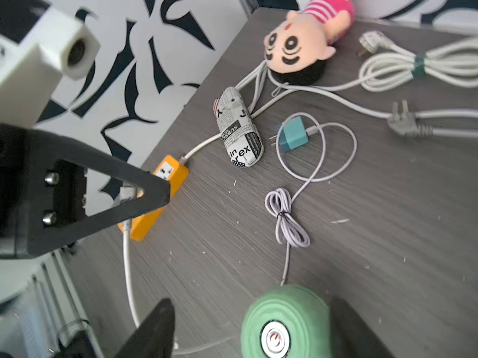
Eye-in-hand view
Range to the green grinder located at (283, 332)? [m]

Depth: 0.226 meters.

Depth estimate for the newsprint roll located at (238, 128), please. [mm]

About 448 millimeters from the camera.

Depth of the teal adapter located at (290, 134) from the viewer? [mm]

Depth: 415 millimeters.

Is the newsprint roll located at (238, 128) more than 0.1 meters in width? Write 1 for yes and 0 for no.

0

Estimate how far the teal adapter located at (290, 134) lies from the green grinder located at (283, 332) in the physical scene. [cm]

They're about 26.3 centimeters apart.

